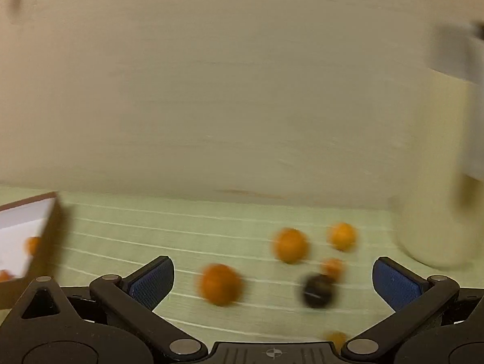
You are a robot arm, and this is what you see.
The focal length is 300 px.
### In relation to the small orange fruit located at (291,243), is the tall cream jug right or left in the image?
right

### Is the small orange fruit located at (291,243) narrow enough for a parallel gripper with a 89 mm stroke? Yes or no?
Yes

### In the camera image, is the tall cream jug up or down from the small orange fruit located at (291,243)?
up

